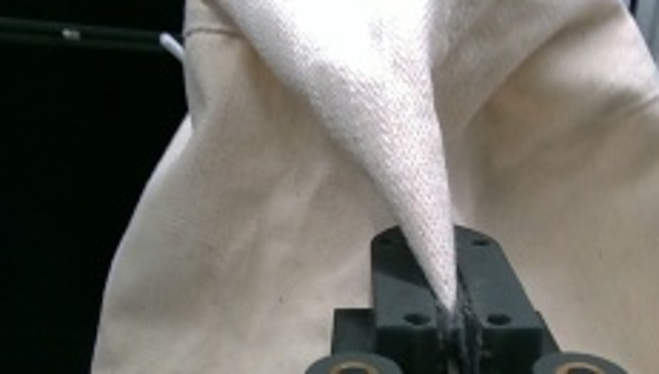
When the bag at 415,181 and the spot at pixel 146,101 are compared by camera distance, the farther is the spot at pixel 146,101.
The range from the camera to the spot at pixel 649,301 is 0.17 m.
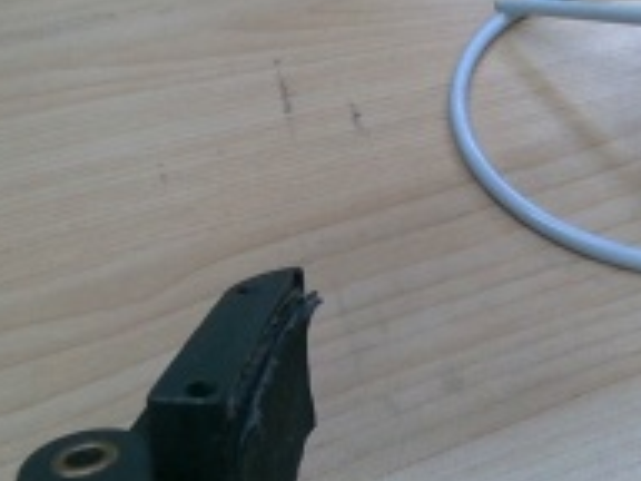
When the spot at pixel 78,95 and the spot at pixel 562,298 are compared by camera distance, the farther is the spot at pixel 78,95.
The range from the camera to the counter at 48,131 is 0.26 m.
